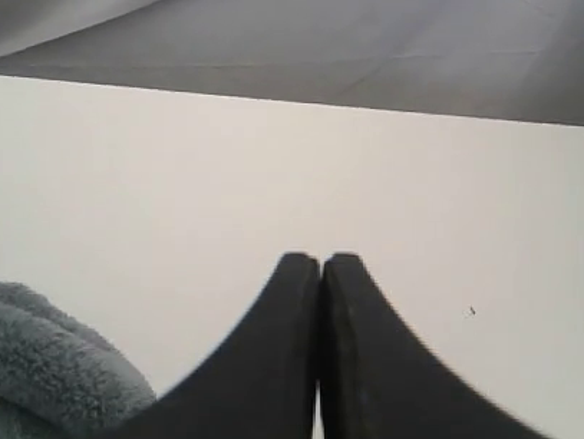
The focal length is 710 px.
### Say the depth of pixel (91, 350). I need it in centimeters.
22.4 centimeters, roughly.

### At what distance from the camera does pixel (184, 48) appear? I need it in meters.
I'd estimate 1.273 meters.

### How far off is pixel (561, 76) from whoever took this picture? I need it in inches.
That's 45.2 inches.

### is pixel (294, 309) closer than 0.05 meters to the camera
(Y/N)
N

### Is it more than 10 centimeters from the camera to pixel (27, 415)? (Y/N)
Y

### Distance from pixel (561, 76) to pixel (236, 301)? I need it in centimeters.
Close to 89.4 centimeters.

